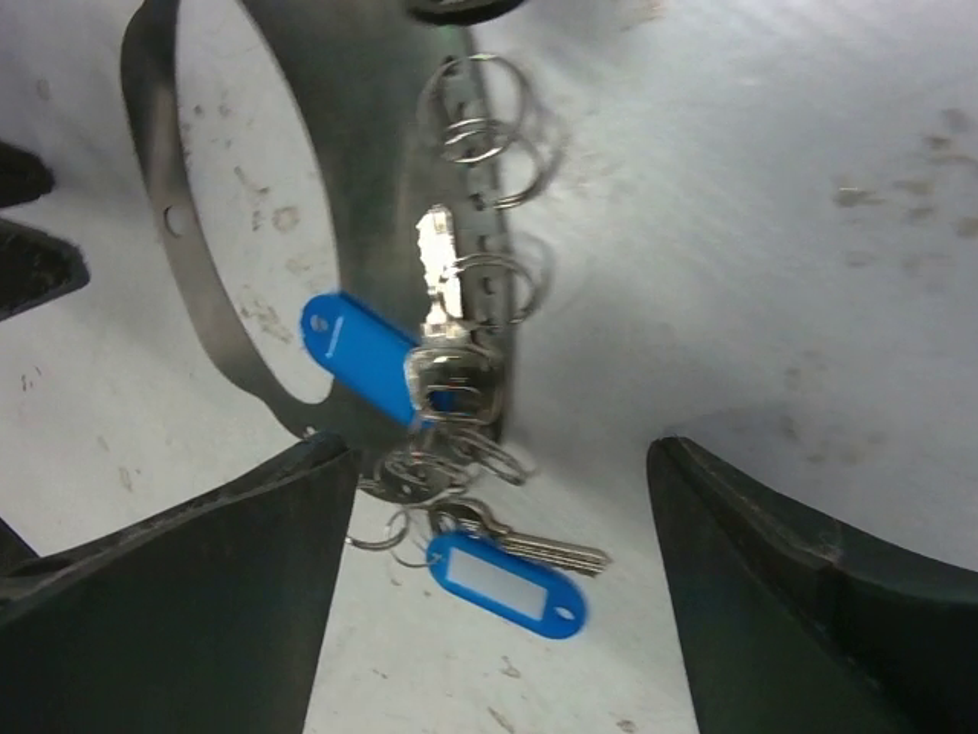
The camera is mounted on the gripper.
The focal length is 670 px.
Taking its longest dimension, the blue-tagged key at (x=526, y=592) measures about five centimetres.
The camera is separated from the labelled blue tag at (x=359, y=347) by eighteen centimetres.
